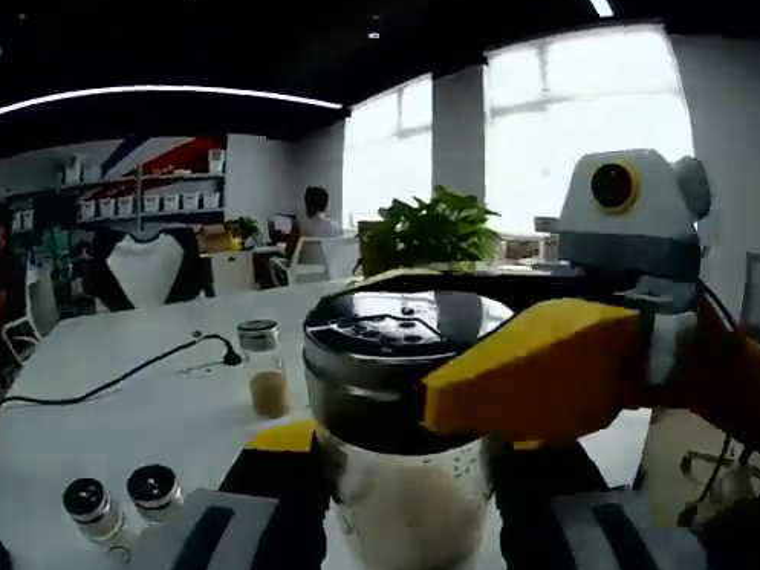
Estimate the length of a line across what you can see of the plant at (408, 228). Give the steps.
Real span ≈ 41.2 cm
Endpoints: (361, 235), (487, 219)
Span in pixels = √((487 - 361)² + (235 - 219)²) = 127 px
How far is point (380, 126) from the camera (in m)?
3.69
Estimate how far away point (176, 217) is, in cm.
376.9
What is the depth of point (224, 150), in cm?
416.7
